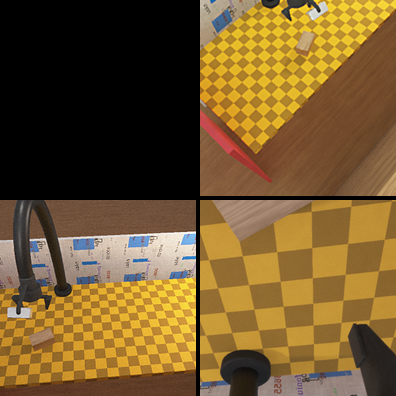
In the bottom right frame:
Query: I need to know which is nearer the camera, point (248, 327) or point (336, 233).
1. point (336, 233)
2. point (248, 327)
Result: 1
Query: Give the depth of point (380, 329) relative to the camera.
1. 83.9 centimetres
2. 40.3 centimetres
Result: 2
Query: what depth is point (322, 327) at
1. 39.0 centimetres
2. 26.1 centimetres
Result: 1
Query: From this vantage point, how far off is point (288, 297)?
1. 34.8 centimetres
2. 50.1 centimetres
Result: 1
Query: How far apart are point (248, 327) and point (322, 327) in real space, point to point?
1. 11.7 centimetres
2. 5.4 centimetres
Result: 1
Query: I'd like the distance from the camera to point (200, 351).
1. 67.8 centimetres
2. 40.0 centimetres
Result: 2
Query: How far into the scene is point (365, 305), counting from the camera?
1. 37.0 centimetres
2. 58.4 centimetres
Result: 1
